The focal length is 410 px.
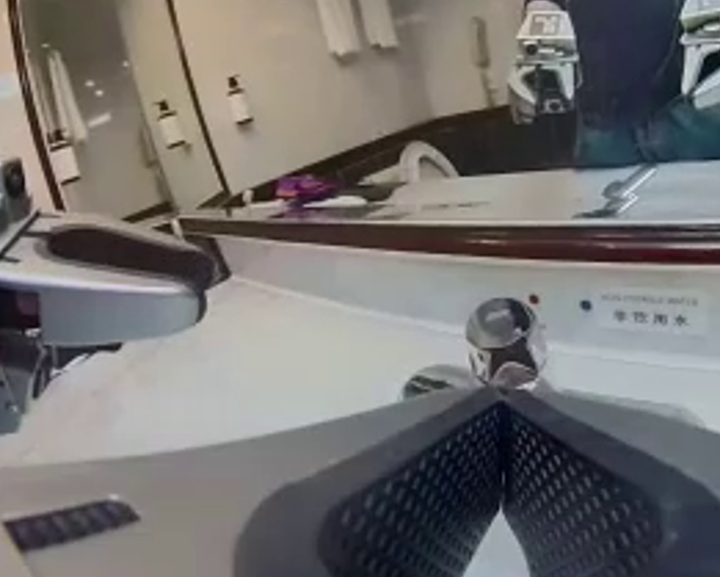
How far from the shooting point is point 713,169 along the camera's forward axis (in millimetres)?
549

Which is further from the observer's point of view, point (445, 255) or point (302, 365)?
point (302, 365)

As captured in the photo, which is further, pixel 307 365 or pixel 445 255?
pixel 307 365

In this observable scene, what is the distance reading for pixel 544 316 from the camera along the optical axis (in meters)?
0.38

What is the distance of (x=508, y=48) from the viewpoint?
62.30 inches

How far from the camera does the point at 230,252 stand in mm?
910

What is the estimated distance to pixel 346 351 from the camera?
0.54 m

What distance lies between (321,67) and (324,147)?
339 mm

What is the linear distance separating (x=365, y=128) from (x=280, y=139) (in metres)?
0.43

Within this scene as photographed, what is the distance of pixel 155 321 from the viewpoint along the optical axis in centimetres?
20.8

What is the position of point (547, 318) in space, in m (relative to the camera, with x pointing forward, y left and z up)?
(0.376, -0.174, -0.035)

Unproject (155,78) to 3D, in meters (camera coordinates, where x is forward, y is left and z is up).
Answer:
(1.310, 0.723, 0.644)

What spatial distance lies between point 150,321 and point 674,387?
35.5cm

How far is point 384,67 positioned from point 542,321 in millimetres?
1784

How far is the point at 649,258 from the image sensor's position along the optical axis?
0.26 meters

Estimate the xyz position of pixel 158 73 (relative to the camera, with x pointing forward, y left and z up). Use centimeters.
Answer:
(130.8, 71.7, 66.3)

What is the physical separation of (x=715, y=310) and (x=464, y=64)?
6.194 feet

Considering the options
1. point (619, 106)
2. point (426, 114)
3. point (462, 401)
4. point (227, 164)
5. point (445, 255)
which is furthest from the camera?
point (426, 114)

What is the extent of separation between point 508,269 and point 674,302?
0.15 m

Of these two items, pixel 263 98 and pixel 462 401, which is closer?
pixel 462 401

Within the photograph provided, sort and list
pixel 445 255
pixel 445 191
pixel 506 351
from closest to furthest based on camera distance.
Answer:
1. pixel 506 351
2. pixel 445 255
3. pixel 445 191

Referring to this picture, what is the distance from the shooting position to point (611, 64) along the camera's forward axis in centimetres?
62.5

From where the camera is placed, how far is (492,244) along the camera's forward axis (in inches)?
14.73
